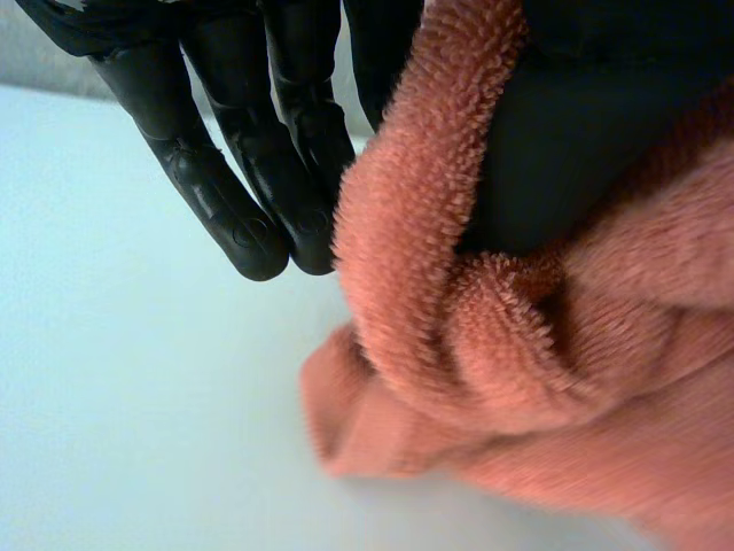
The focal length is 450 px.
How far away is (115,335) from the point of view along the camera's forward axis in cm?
27.7

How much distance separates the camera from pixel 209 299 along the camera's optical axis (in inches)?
12.23

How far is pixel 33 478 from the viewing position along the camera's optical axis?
218mm

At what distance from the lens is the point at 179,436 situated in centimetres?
24.7

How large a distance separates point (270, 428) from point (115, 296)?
13.7 centimetres

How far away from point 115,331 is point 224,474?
0.115 metres

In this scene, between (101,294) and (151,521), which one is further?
(101,294)

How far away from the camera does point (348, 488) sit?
24.9 cm

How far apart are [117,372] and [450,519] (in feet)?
0.686

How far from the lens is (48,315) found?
27.6cm

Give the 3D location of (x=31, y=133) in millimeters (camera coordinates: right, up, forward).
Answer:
(-289, 125, 383)

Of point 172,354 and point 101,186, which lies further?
point 101,186

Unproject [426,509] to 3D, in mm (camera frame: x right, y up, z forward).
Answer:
(32, -129, 251)

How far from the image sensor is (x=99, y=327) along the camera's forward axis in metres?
0.278

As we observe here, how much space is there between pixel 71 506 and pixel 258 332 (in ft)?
0.439

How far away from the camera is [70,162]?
1.210ft

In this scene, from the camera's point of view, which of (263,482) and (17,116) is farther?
(17,116)
